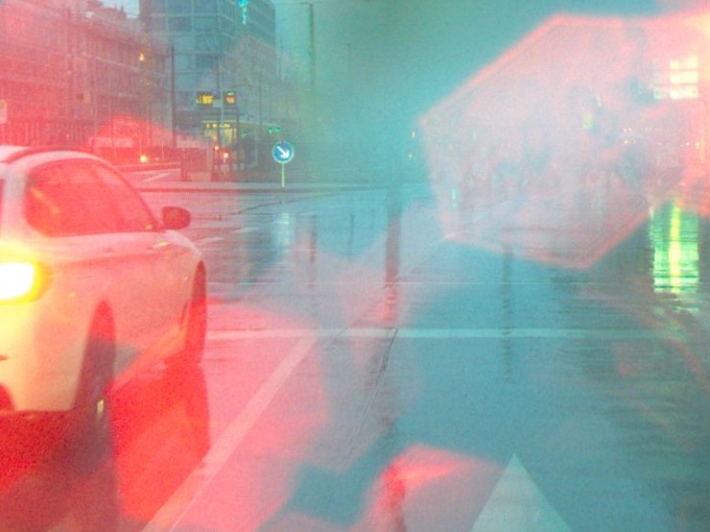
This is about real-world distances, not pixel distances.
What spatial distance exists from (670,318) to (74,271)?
5906cm

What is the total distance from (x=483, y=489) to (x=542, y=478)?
0.35 metres

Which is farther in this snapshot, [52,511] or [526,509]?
[52,511]

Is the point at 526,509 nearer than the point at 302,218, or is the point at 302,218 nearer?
the point at 526,509

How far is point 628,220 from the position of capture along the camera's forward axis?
6604cm

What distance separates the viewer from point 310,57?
162ft

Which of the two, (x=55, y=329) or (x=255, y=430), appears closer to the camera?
(x=55, y=329)

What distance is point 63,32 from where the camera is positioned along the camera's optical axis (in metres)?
8.01

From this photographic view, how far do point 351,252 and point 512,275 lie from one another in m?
17.9

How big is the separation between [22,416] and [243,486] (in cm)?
105

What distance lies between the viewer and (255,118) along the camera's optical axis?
4956 centimetres

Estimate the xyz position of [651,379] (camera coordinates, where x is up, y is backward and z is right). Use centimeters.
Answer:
(-429, -6582, 1161)

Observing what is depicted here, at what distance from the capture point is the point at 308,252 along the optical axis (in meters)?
49.8

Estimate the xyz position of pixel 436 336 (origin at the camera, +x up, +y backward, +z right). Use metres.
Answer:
(-0.54, -13.70, 0.67)

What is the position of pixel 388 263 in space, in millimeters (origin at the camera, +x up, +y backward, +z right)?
(75, -49805, 1002)

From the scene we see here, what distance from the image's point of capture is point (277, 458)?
840cm

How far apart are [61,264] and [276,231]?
136 ft

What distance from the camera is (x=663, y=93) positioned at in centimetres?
6538

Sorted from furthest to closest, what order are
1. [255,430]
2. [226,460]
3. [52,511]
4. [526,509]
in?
[255,430], [226,460], [52,511], [526,509]

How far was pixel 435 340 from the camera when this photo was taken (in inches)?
526

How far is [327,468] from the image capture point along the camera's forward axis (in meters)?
8.33

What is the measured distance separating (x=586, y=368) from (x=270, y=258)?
2049cm

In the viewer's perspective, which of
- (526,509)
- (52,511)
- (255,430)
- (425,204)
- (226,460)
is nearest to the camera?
(526,509)
